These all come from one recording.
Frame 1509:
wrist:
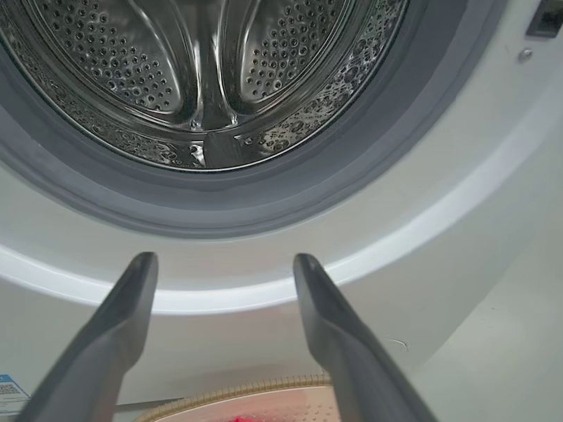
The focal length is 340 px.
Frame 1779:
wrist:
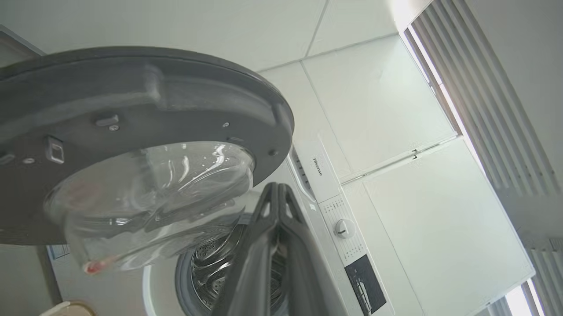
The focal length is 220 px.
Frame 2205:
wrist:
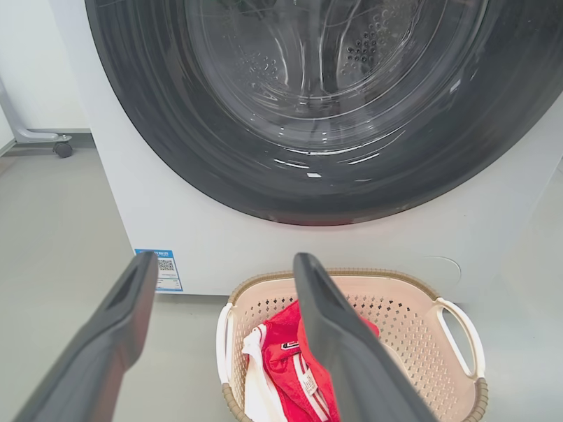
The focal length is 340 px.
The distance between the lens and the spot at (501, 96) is 360 millimeters.
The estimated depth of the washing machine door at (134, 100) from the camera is 364 millimeters.
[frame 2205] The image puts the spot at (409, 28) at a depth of 386 millimeters.
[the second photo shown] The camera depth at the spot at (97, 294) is 516 millimeters.
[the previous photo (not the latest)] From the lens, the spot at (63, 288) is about 513 millimeters away.
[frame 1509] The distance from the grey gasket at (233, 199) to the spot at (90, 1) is 414 millimeters.
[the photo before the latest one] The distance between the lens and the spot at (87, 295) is 514 millimeters.
